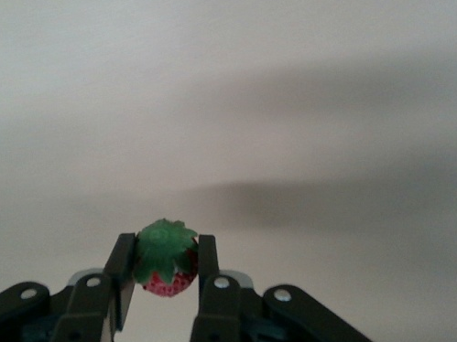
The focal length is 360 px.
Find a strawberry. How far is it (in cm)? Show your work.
Location: (166, 249)
Opposite edges: (163, 295), (170, 222)
Apparent span = sqrt((170 - 163)^2 + (295 - 222)^2) = 73 px
Physical span ≈ 2.8 cm
Depth = focal length * physical span / apparent span = 360 * 2.8 / 73 = 13.8 cm
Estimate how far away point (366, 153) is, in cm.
21.8
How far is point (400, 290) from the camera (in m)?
0.234
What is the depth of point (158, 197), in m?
0.249
